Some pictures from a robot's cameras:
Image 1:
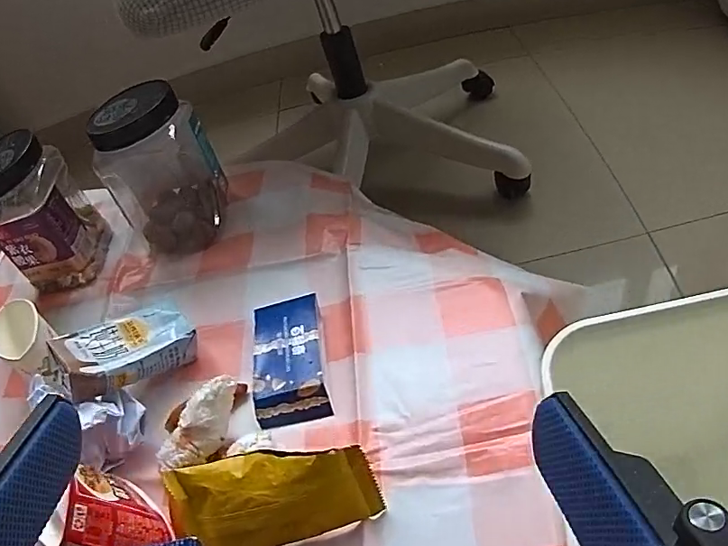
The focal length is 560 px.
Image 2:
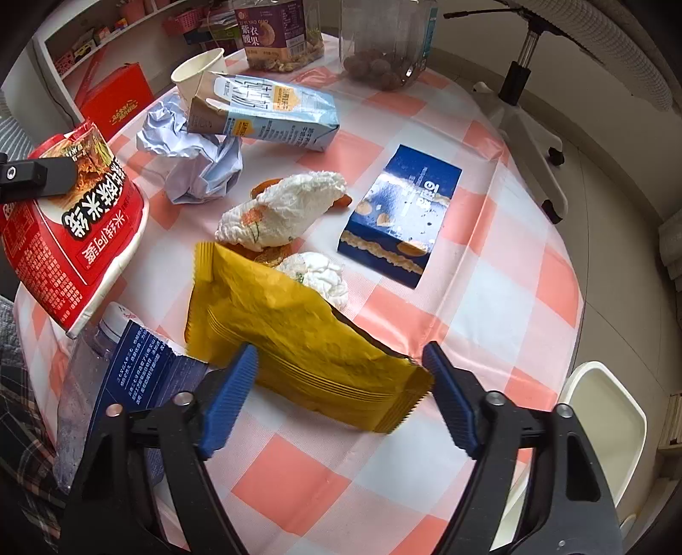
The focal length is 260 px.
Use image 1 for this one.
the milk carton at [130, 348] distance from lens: 43.8 cm.
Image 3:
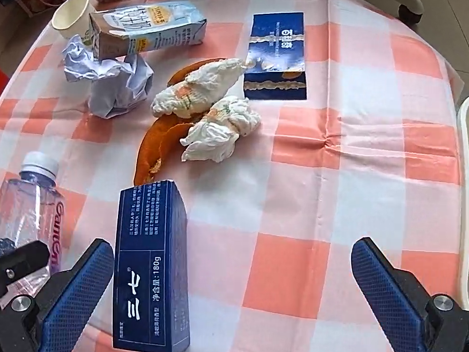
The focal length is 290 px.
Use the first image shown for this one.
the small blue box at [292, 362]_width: 5.7 cm.
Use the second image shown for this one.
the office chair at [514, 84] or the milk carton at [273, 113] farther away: The office chair.
